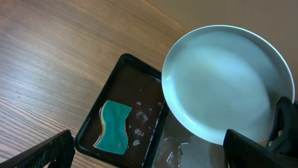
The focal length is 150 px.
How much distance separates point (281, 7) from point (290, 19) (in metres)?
0.06

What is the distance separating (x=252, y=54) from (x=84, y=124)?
35.3 cm

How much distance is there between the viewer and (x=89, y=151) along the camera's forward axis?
1.118 ft

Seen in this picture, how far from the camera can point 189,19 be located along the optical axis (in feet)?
1.88

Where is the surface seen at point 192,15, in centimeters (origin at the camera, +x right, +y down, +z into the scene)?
(16.0, -25.4, 56.0)

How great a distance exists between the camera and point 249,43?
187mm

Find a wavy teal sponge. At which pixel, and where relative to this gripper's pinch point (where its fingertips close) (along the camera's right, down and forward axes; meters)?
[114, 126], offset (-0.082, 0.066, 0.266)

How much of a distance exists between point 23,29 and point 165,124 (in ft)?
1.44

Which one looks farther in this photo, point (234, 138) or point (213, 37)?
point (213, 37)

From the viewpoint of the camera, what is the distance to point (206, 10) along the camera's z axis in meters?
0.53

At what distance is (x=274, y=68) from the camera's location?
0.580 ft

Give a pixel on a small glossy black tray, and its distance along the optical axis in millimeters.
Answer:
(103, 95), 392 millimeters

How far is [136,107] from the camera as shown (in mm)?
419

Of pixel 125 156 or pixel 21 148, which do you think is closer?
pixel 21 148

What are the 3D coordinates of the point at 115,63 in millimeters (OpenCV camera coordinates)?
(-93, -58, 423)

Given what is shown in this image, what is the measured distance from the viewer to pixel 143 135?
0.40 metres

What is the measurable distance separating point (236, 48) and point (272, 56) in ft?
0.14

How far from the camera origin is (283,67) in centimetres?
16.8

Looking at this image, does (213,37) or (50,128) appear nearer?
(213,37)
